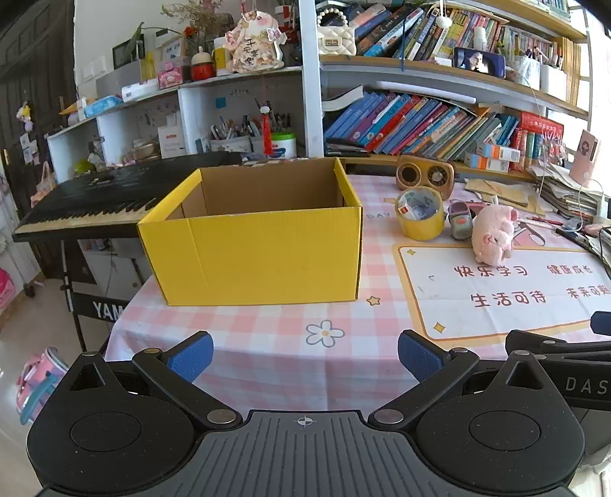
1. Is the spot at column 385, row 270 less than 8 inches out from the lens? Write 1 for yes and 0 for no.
0
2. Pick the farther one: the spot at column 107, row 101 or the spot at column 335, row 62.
The spot at column 107, row 101, by depth.
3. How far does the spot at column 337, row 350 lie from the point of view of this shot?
It's 10.6 inches away.
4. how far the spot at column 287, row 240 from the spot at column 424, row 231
About 9.8 inches.
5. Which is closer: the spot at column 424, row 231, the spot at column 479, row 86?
The spot at column 424, row 231 is closer.
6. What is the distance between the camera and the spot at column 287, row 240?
Depth: 11.0 inches.
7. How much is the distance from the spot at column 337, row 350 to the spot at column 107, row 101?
It comes to 44.8 inches.
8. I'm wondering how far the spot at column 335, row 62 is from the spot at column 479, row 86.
Around 18.2 inches, point to point.
